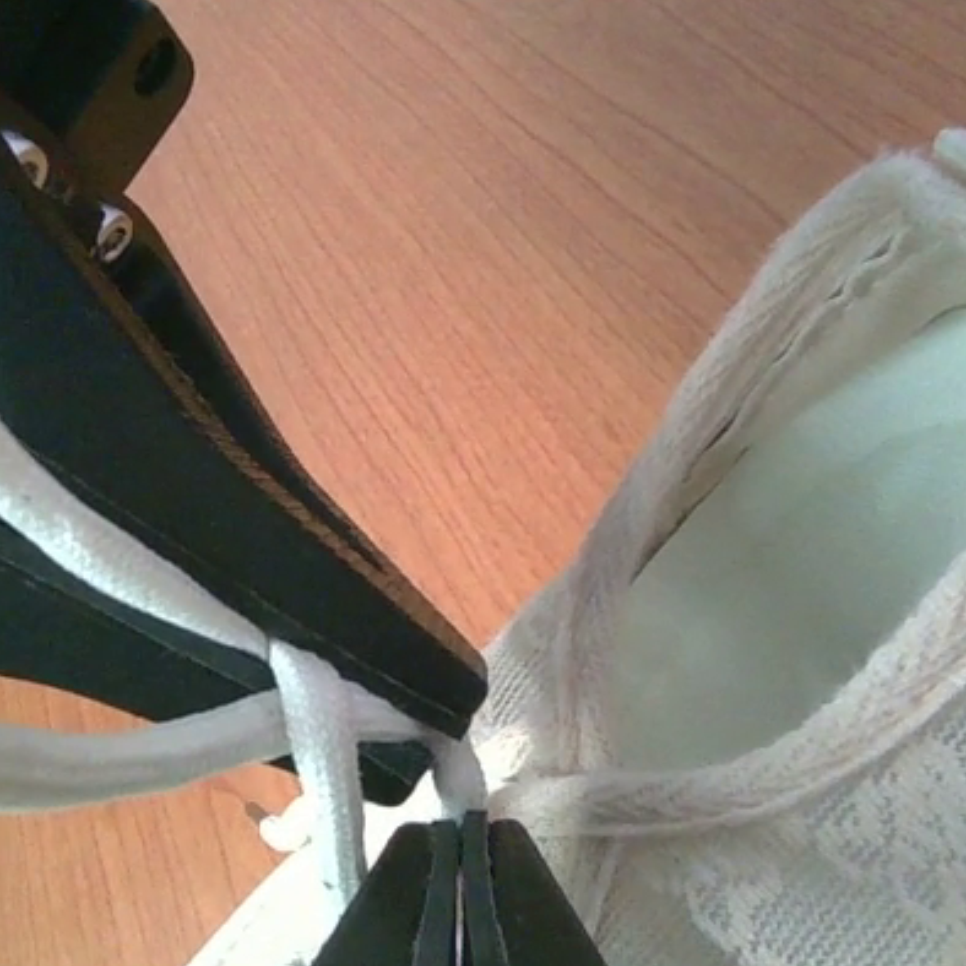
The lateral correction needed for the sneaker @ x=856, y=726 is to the right.
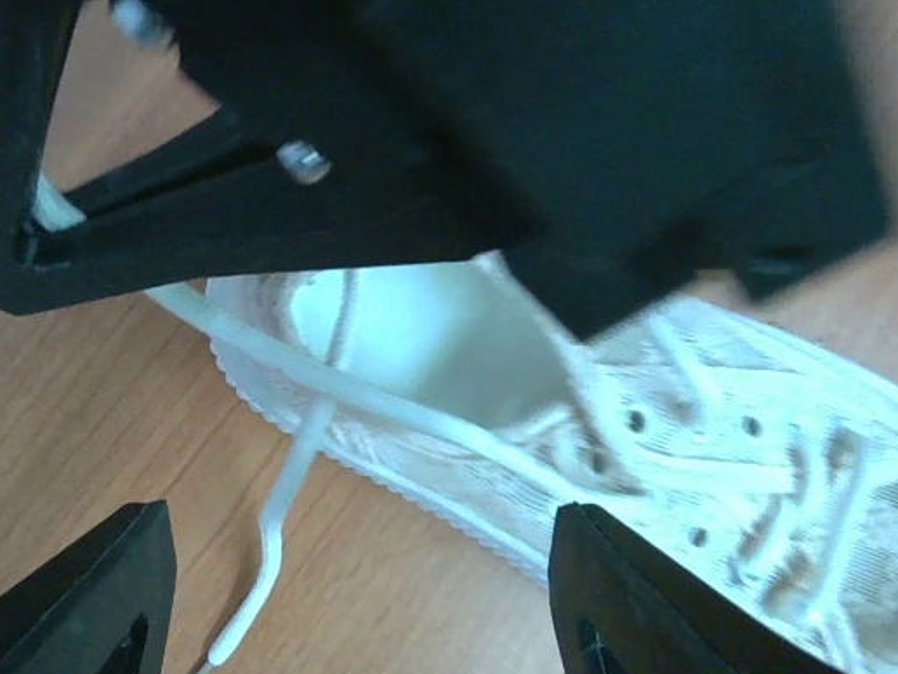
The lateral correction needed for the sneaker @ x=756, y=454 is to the right.
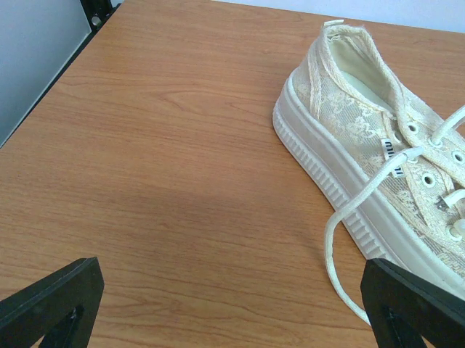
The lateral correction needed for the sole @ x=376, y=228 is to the right.
